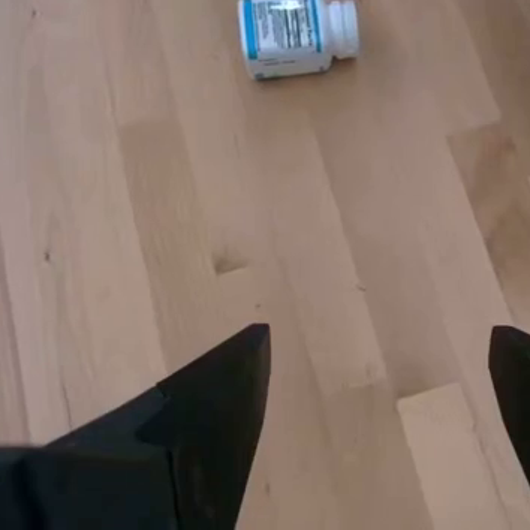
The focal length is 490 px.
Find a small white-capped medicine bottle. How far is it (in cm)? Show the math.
Position in the image: (300, 30)
Edge pixels: (241, 40), (357, 27)
Span in pixels = √((357 - 241)² + (40 - 27)²) = 117 px
Actual span ≈ 8.2 cm
Depth = focal length · actual span / span in pixels = 490 · 8.2 / 117 = 34.3 cm
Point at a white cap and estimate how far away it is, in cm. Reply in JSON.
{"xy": [343, 14], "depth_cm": 34.4}
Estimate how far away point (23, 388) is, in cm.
32.3
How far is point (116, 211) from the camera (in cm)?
35.0
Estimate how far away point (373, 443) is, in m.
0.318
